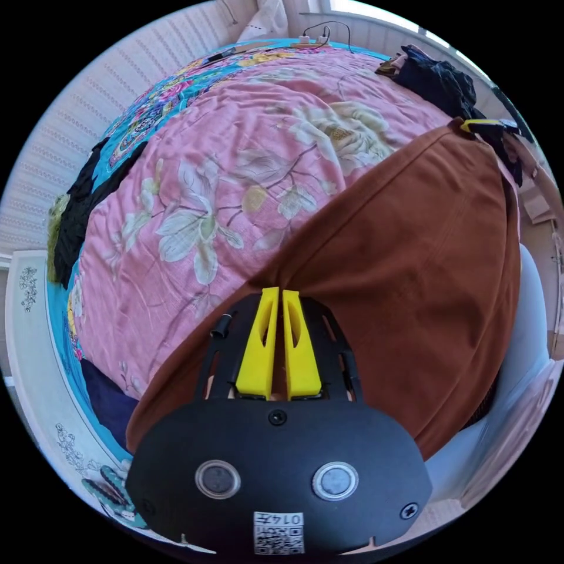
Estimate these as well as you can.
### what's the real distance pixel <308, 388> to pixel <178, 298>
(in m)
0.172 meters

### Tell me the distance from the viewpoint to pixel <138, 288>. (in m)
0.171 meters

### Tell me how much more distant pixel <420, 267> is than pixel <308, 388>. (in m)
0.076 meters

### Pixel <138, 288> to pixel <188, 236>, how far (m)?
0.104 meters

